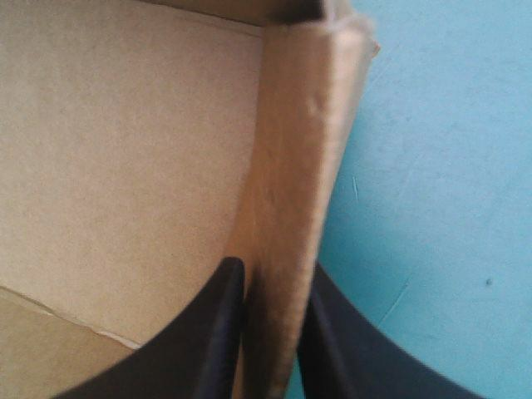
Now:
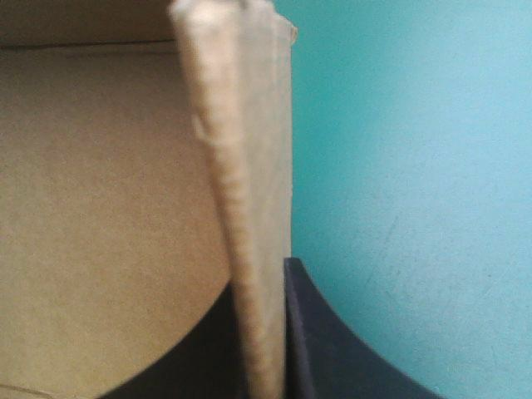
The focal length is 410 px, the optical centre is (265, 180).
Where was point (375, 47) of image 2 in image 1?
out of view
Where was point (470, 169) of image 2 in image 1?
out of view
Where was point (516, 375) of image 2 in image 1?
[376, 213]
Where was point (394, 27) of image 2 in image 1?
out of view
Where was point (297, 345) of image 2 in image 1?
on the gripper
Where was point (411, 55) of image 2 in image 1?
out of view
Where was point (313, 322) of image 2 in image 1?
on the gripper
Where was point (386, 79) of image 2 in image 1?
out of view
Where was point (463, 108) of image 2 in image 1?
out of view
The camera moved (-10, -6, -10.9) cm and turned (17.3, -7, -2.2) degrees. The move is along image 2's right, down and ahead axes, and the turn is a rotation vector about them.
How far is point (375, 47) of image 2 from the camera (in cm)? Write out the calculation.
Same point in image 1: out of view, so can't triangulate
Depth ≈ 42.3 cm
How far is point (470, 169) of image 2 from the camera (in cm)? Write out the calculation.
Same point in image 1: out of view, so can't triangulate
Depth ≈ 35.3 cm
